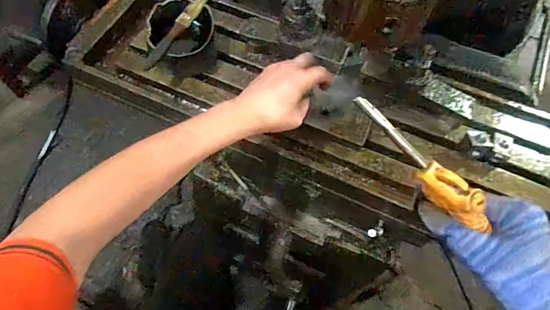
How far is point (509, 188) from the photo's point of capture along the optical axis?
1.731ft

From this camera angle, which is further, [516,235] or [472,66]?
[472,66]

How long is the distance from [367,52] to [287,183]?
0.836ft

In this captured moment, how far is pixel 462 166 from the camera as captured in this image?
21.72 inches

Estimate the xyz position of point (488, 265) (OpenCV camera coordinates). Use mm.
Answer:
(161, 83, 304)

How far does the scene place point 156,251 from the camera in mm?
668

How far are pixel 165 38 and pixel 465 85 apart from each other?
1.509 feet

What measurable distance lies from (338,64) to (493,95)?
24.4 centimetres

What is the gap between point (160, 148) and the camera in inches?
13.95

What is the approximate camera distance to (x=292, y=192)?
0.668 m

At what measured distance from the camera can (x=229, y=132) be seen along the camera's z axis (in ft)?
1.266

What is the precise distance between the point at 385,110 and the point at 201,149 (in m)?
0.309

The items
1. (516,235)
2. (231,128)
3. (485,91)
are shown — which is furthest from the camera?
(485,91)

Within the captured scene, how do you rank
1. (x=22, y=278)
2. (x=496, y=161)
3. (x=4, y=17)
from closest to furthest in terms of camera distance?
1. (x=22, y=278)
2. (x=496, y=161)
3. (x=4, y=17)

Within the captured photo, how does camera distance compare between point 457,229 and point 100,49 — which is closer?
point 457,229

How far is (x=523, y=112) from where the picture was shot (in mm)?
594

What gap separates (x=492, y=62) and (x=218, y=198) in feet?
1.646

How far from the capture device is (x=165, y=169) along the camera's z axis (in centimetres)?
35.5

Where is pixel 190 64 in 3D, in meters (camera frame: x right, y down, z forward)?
(-0.129, -0.138, 0.570)

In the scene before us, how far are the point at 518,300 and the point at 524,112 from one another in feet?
1.284

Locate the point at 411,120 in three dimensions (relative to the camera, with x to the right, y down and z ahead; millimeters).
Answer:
(197, -50, 567)

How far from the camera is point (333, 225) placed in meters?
0.654
